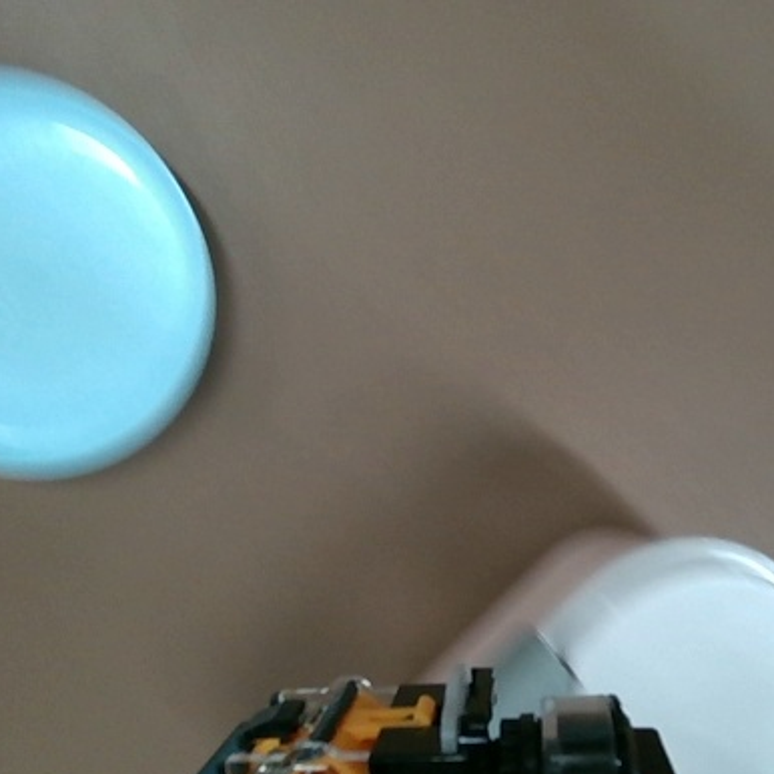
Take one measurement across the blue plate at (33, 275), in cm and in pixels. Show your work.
Real size ~ 19.2 cm
Opposite edges: (31, 75), (31, 476)
Apparent size = 476 - 75 = 401 px
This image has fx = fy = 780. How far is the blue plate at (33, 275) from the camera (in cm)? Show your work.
Distance = focal length * real size / apparent size = 780 * 19.2 / 401 = 37.3 cm
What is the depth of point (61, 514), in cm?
41.2
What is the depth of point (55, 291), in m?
0.385
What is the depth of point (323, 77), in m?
0.390
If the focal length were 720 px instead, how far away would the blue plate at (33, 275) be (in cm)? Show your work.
Distance = focal length * real size / apparent size = 720 * 19.2 / 401 = 34.5 cm
